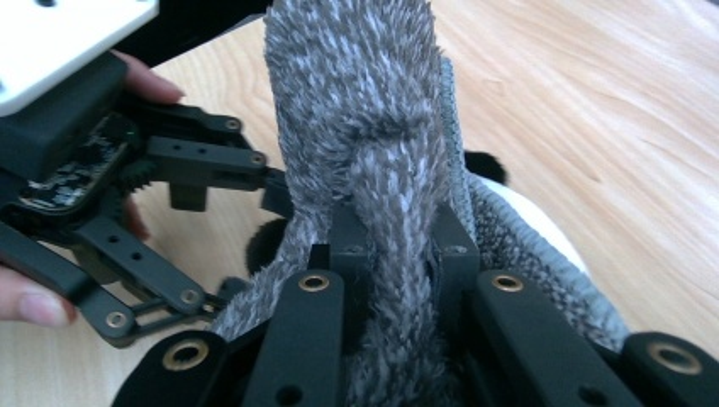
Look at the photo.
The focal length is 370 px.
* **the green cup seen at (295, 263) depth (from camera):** No green cup in this image.
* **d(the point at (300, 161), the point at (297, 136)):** 0.8cm.
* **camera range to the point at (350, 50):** 8.9cm.
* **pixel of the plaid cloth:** Not in view.
